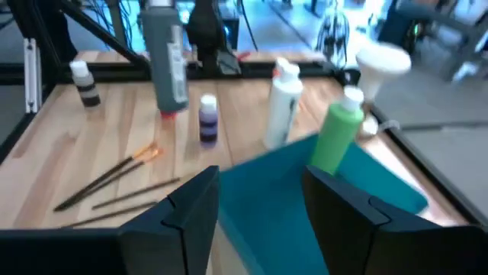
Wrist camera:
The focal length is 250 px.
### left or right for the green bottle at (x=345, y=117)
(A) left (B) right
B

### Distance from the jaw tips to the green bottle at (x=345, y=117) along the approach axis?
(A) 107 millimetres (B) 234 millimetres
B

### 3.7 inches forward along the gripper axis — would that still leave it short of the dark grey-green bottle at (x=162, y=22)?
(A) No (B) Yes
B

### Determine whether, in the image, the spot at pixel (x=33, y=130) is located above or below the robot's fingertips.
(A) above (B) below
A

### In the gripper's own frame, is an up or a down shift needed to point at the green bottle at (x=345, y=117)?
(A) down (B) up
A

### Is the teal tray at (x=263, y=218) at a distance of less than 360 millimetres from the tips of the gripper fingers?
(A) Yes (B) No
A

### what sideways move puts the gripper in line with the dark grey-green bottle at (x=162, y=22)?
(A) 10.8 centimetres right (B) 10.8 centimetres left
B

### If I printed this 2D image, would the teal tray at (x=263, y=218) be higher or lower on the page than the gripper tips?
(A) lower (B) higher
A

